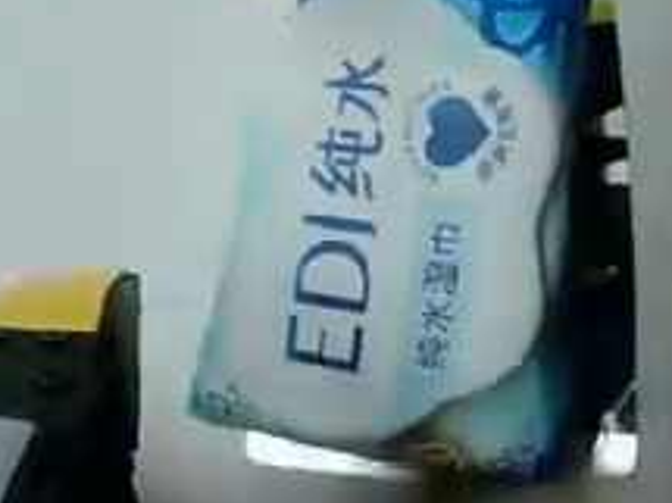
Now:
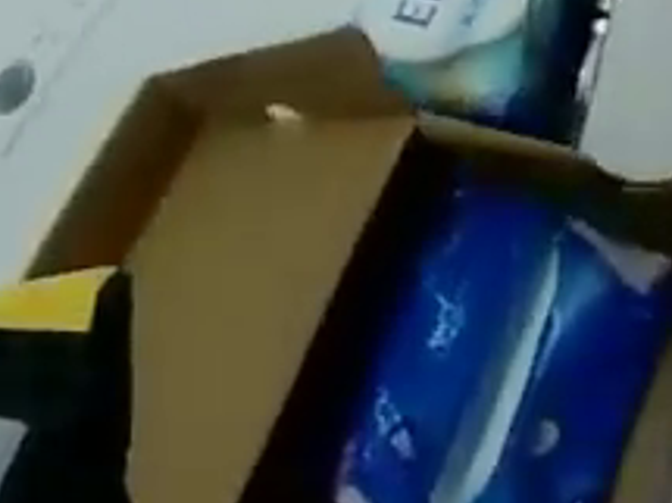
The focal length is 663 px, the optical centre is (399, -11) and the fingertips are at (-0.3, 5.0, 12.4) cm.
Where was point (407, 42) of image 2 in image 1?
[328, 403]
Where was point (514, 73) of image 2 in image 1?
[535, 413]
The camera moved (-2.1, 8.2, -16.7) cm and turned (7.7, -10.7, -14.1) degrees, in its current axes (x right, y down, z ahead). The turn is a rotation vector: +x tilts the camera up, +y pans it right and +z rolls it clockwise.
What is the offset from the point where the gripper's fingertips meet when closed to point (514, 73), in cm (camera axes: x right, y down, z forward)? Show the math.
In image 1: (535, 413)
Lens distortion: too large to triangulate
Depth by eye ≈ 27.1 cm
Right of the camera = (x − centre x) × depth / focal length = (514 − 399) × 27.1 / 663 = 4.7 cm
Down from the camera = (y − centre y) × depth / focal length = (73 − (-11)) × 27.1 / 663 = 3.4 cm
Offset = (right, down, depth) − fingertips = (4.7, 3.4, 27.1) − (-0.3, 5.0, 12.4) = (5.0, -1.6, 14.7) cm
If I closed now, would that point be between the fingertips? no
